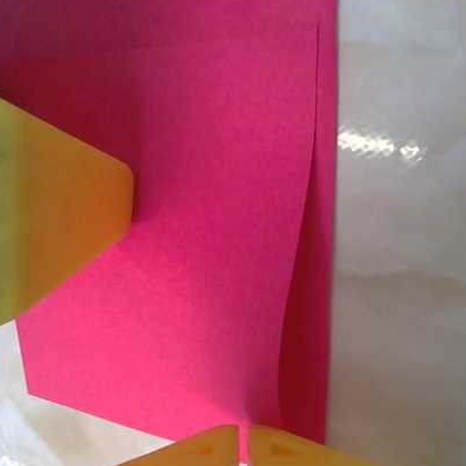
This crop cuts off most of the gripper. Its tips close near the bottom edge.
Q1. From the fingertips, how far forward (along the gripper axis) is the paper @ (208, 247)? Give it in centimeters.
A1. 1.9 centimeters

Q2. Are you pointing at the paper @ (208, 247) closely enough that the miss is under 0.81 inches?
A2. no

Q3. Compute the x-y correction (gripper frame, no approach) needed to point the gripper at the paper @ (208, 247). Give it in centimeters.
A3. 0.7 centimeters left; 3.7 centimeters up

